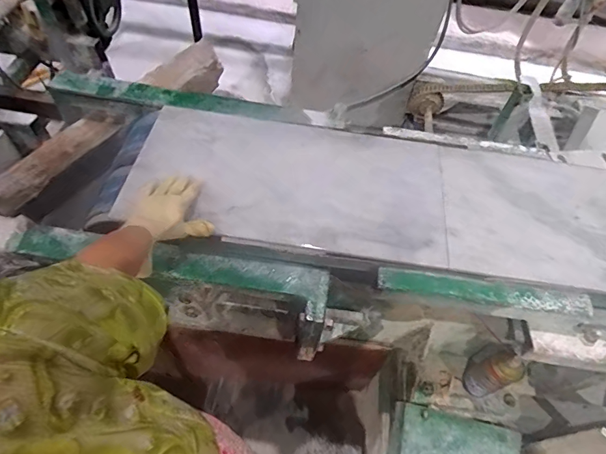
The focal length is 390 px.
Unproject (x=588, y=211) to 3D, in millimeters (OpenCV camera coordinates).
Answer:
(551, -30, 757)

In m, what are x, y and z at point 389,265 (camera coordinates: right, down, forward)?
(0.150, 0.067, 0.682)

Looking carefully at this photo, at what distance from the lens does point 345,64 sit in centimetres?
137.2

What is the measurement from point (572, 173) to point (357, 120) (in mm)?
816

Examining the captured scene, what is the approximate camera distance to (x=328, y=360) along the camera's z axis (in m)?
1.165

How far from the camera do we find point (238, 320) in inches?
32.69

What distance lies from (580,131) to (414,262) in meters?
0.635

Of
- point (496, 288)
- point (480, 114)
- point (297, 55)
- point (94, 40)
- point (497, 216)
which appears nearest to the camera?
point (496, 288)

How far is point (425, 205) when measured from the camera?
0.739m

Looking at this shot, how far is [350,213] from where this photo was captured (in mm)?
730

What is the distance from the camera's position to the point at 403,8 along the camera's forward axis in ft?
4.139

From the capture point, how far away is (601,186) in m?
0.786

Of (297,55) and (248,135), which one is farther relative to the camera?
(297,55)

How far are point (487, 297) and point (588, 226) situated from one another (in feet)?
0.886

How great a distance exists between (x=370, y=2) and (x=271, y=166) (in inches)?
31.28

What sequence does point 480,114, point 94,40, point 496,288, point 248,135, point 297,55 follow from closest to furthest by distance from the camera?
point 496,288, point 248,135, point 94,40, point 297,55, point 480,114

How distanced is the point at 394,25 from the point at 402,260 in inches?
37.50

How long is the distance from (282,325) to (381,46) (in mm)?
1011

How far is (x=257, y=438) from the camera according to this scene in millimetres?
1109

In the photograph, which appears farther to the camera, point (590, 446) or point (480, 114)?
point (480, 114)

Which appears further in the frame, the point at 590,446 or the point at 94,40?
the point at 94,40

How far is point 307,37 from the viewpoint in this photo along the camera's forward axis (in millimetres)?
1293

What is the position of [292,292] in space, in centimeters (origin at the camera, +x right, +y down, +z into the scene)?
(-1.7, 11.0, 66.4)
